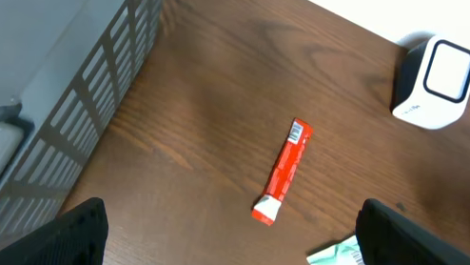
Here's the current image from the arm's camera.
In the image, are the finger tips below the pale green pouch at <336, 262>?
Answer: No.
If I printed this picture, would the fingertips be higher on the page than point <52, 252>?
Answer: Yes.
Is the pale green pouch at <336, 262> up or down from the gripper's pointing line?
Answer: Down.
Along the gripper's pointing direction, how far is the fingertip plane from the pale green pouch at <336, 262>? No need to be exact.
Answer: 21 cm.
